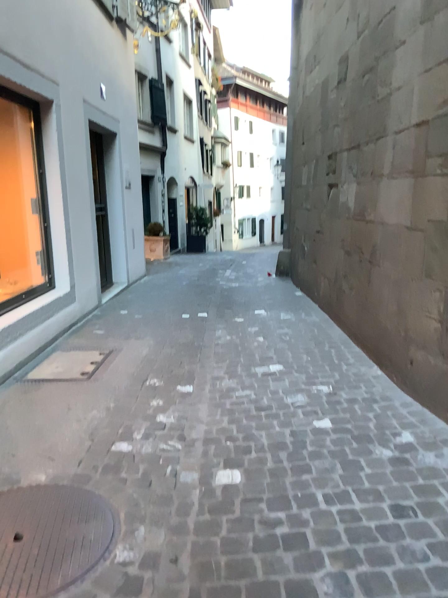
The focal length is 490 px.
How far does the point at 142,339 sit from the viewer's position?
4422 mm

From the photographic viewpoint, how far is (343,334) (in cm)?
439

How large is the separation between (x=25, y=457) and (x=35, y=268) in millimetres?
2670

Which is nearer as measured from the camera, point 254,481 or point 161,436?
point 254,481

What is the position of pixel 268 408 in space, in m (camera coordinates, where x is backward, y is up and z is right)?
(-2.89, -0.68, 0.26)

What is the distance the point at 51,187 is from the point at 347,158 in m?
2.70

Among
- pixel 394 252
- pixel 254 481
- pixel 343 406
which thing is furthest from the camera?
pixel 394 252

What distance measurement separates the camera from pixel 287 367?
3629 millimetres

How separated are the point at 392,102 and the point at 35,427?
9.77 feet

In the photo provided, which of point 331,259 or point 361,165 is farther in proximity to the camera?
point 331,259

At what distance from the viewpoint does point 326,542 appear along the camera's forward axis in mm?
1750

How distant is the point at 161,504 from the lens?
202cm

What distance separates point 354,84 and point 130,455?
11.7ft

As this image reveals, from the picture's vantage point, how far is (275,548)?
1.74 metres

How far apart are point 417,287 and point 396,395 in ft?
2.18

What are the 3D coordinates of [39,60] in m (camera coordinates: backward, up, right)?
(-4.02, 1.88, -1.49)

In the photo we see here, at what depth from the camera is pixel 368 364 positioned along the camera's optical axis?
3.56 metres

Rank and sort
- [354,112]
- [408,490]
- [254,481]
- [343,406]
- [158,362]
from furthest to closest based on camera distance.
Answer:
[354,112]
[158,362]
[343,406]
[254,481]
[408,490]

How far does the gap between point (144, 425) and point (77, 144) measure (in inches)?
125

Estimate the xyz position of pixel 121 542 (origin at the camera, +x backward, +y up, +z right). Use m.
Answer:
(-1.81, -0.91, -0.37)

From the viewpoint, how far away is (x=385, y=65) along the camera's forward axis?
11.2 ft

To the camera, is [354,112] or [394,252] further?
[354,112]

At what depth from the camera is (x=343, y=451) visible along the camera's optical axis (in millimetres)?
2352
